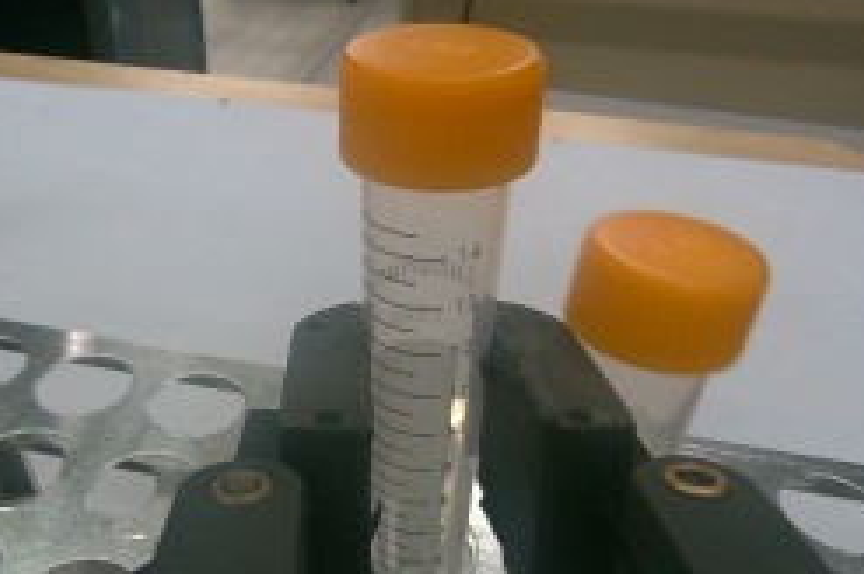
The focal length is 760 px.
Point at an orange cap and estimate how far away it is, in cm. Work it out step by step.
Pixel: (673, 274)
Opposite edges: (580, 264), (749, 320)
Apparent size = sqrt((749 - 580)^2 + (320 - 264)^2) = 178 px
True size: about 1.9 cm
Depth = focal length * true size / apparent size = 760 * 1.9 / 178 = 8.1 cm
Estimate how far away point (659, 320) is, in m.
0.081
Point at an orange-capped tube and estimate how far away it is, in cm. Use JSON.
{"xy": [438, 82], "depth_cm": 6.8}
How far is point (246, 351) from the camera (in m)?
0.276
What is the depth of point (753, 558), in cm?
6.2
